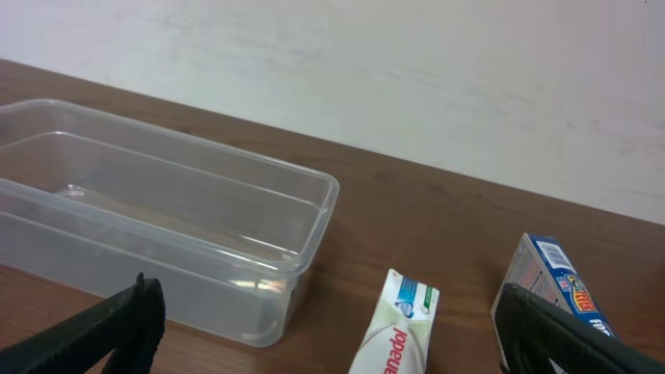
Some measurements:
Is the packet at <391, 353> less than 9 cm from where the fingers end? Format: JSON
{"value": false}
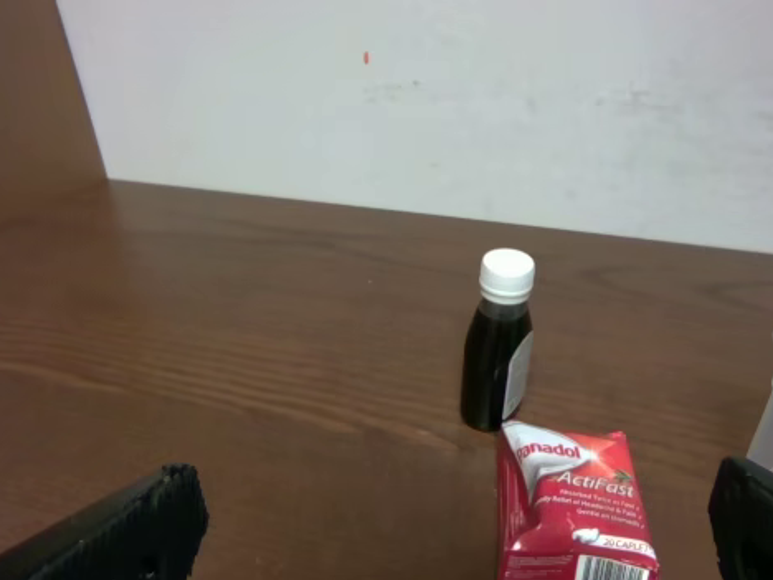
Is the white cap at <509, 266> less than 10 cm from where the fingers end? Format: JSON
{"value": false}
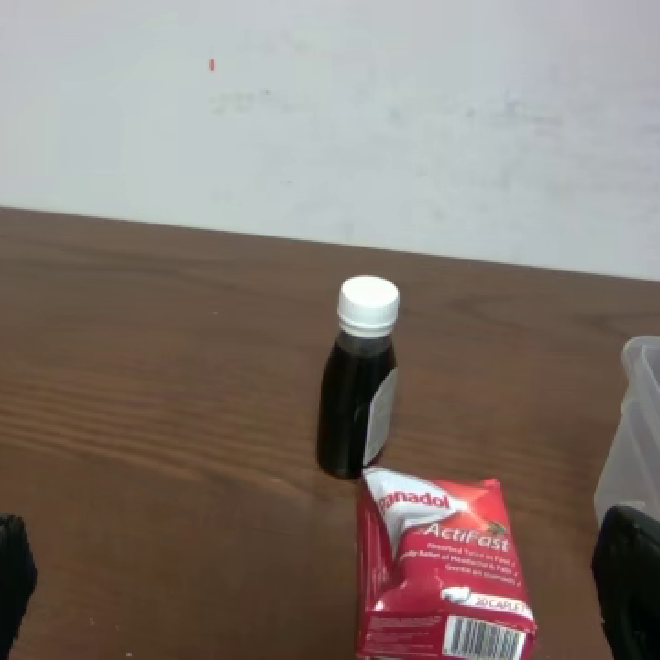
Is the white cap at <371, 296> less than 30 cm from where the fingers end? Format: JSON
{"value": true}
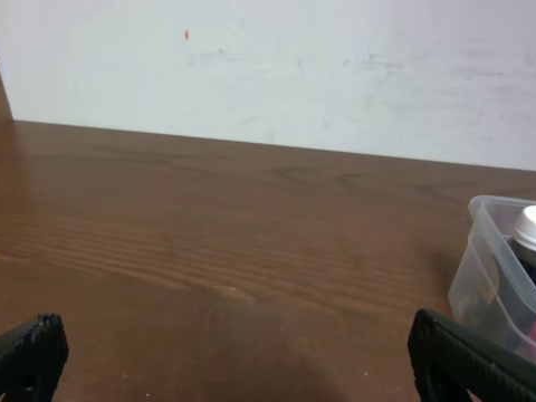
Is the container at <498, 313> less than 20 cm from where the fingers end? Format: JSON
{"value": false}
